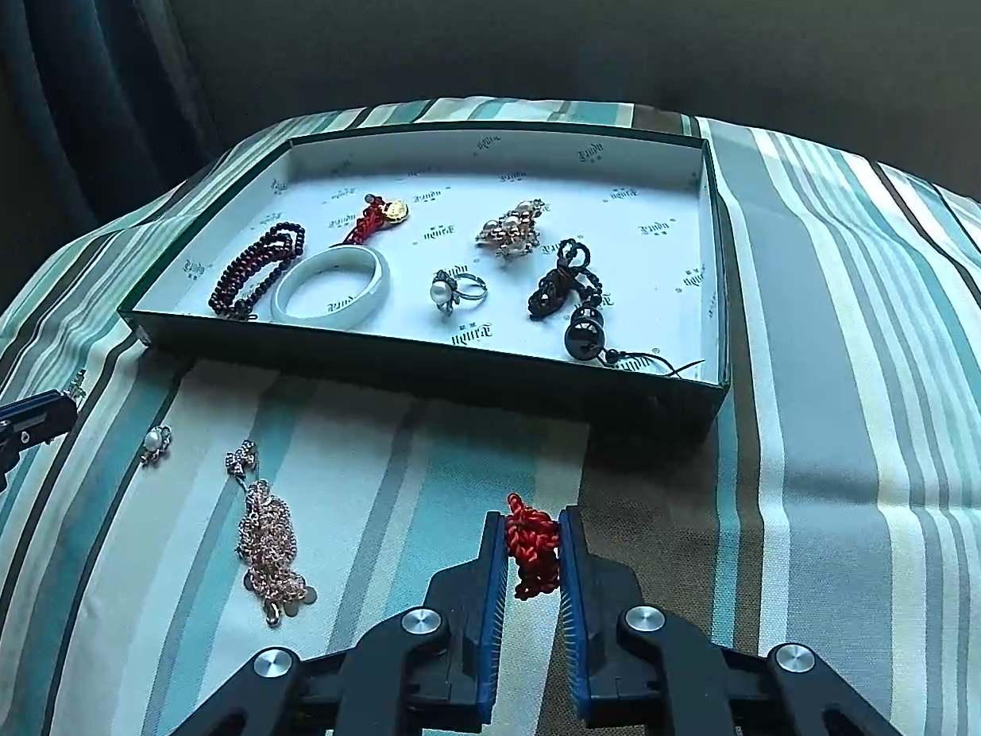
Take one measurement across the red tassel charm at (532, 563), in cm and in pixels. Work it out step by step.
Real size: about 2.3 cm
Opposite edges: (532, 508), (532, 597)
Size in pixels = 597 - 508 = 89 px
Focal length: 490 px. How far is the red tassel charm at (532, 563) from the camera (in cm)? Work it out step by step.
Distance = focal length * real size / size in pixels = 490 * 2.3 / 89 = 12.7 cm
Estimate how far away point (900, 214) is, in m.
0.324
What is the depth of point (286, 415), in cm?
20.5
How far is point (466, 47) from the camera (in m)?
0.604
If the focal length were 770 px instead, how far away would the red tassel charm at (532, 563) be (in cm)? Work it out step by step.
Distance = focal length * real size / size in pixels = 770 * 2.3 / 89 = 19.9 cm
